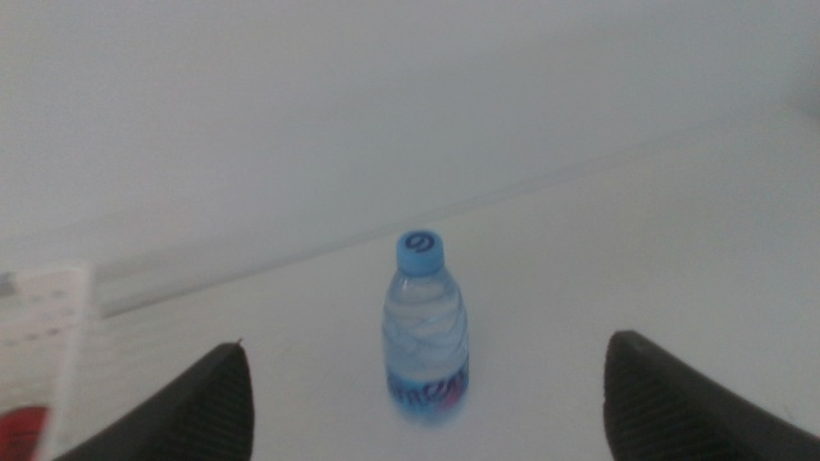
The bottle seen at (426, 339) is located 29.8 centimeters from the end effector's fingertips.
